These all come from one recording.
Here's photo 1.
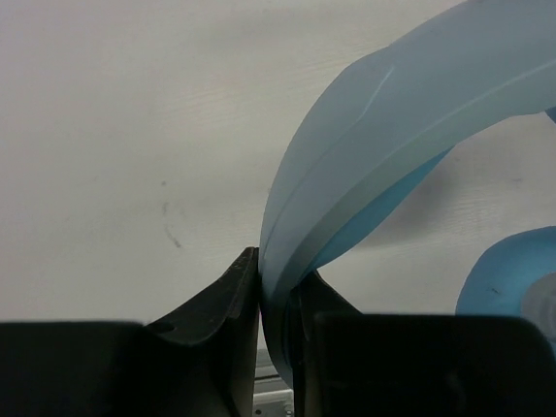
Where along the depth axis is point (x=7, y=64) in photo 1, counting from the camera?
0.316 meters
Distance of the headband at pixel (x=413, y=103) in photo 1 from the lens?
0.071 meters
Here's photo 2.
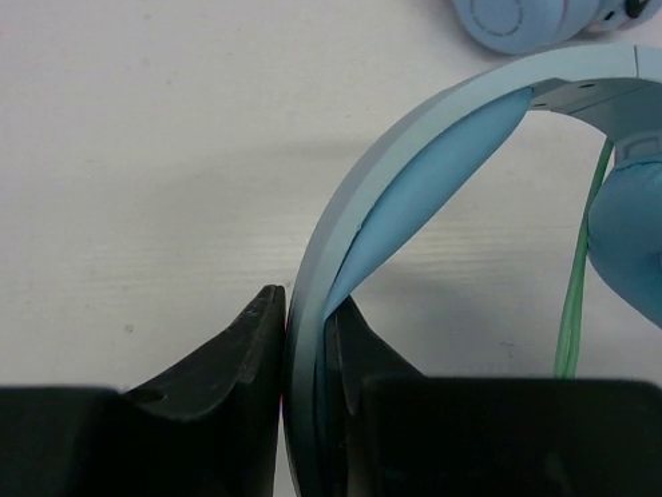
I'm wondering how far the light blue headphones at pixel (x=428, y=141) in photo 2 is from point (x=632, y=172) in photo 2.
0.078 meters
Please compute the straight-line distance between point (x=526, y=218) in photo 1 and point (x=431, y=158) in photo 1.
0.302 meters
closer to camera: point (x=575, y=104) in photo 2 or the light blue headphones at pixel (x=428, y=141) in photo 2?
the light blue headphones at pixel (x=428, y=141) in photo 2
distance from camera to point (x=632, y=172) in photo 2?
0.156 meters
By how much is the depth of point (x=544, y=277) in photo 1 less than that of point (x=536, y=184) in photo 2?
0.152 meters
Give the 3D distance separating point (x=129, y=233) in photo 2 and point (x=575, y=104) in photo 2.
0.223 meters
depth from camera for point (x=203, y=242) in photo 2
0.283 meters
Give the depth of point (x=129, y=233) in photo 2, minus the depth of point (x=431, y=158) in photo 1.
0.207 meters
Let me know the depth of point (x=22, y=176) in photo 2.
0.277 meters
